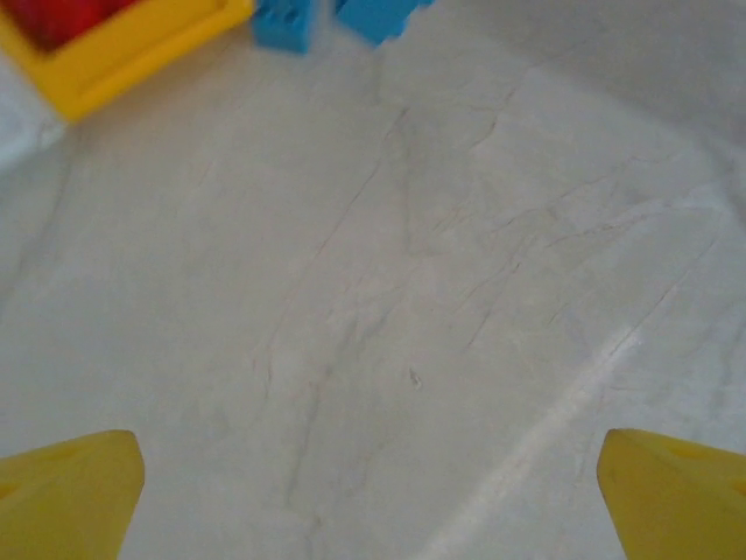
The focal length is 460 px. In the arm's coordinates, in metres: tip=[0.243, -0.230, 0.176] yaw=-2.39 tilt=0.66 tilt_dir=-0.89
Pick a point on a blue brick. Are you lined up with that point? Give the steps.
Blue brick: at (281, 22)
Where the gripper would land if lowered straight down: (351, 406)
Gap right in the image: about -0.042 m
Gap up in the image: about 0.214 m
Image right, in the arm's axes = (cos(yaw), sin(yaw)) = (cos(-2.39), sin(-2.39)) = (-0.731, -0.683)
Image up, in the arm's axes = (-sin(yaw), cos(yaw)) = (0.683, -0.731)
Move = gap right * image right + gap up * image up = -0.042 * (-0.731, -0.683) + 0.214 * (0.683, -0.731) = (0.177, -0.128) m
Goal = tip + move = (0.243, -0.230) + (0.177, -0.128) = (0.420, -0.358) m
Length of the move = sqrt(0.177^2 + (-0.128)^2) = 0.218 m
Lined up (within 0.02 m)? 0.218 >= 0.02, so no
